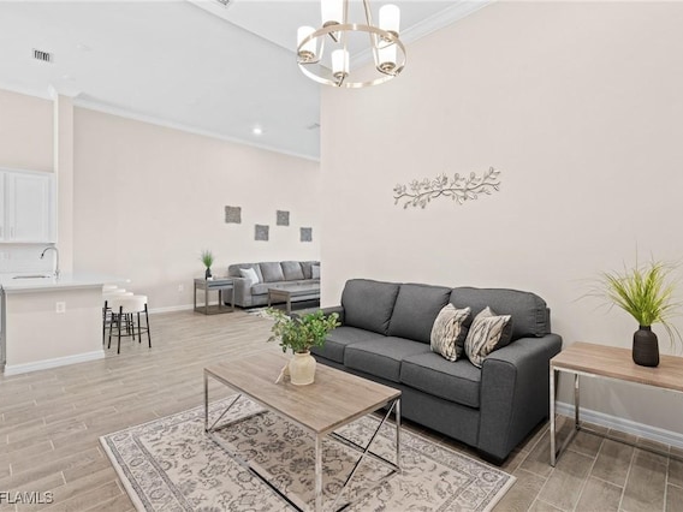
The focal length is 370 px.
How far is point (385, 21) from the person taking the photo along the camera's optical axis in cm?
215

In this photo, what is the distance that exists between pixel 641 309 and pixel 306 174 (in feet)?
25.6

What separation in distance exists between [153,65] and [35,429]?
4032 mm

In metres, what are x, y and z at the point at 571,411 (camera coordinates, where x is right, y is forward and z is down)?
(1.77, 2.79, 1.19)

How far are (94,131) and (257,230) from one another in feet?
11.0

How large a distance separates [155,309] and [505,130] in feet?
20.6

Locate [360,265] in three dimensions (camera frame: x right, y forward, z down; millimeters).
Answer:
(224, 4338, 104)

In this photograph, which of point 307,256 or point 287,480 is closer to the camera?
point 287,480

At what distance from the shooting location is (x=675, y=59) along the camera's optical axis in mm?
2316

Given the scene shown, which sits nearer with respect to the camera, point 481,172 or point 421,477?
point 421,477

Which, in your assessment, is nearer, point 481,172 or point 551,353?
point 551,353

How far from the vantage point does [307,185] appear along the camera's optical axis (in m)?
9.15

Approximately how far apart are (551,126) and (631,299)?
1.43 m

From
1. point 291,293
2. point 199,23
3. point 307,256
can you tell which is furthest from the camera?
point 307,256

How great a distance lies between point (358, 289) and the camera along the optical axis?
3.78 metres

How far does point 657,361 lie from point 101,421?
3658mm

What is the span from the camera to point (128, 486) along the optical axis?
2.02 metres

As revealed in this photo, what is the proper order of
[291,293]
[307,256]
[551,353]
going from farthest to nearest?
[307,256], [291,293], [551,353]

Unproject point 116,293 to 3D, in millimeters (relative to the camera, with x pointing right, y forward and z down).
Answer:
(-2823, 4776, 474)

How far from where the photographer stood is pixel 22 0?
350 cm

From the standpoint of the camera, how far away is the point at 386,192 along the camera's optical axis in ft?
13.2

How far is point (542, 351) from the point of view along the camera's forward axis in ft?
7.94

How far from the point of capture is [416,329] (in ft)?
10.4
